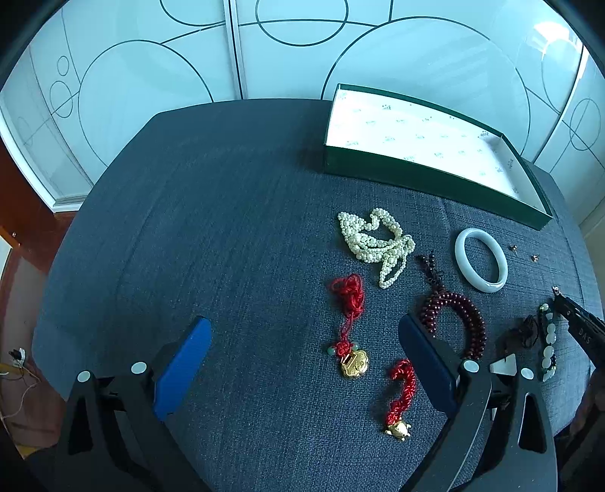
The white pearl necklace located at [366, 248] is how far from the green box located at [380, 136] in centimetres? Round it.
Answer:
19 centimeters
